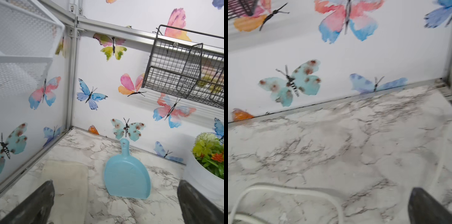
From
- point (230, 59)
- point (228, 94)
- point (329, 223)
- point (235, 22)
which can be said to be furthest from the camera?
point (228, 94)

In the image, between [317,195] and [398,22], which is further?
[398,22]

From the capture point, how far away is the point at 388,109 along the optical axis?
46.8 centimetres

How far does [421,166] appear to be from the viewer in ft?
1.237

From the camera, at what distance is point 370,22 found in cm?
41.3

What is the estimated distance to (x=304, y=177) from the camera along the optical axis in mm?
378

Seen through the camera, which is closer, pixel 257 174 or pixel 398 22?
pixel 257 174

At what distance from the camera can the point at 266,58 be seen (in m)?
0.420

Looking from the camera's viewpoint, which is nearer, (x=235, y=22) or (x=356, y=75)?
(x=235, y=22)

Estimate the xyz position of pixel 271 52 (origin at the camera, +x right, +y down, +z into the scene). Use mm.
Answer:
(-146, -119, 413)

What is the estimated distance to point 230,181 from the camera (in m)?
0.381

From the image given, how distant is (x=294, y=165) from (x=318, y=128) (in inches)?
3.68

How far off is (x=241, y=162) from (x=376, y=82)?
0.341m

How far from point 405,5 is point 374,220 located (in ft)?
1.158

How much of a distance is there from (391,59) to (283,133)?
28.3 centimetres

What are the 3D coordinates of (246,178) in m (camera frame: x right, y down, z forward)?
(-0.178, 0.115, 0.384)

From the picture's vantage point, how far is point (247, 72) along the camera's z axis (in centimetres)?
43.2

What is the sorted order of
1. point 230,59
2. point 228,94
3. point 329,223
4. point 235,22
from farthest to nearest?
1. point 228,94
2. point 230,59
3. point 235,22
4. point 329,223

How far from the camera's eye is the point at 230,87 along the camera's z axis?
448 millimetres

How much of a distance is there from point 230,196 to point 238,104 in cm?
20.2

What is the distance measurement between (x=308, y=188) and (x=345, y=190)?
6.1 cm

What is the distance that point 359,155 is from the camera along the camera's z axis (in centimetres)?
39.9

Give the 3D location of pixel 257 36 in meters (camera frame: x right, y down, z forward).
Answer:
(-0.168, -0.142, 0.387)
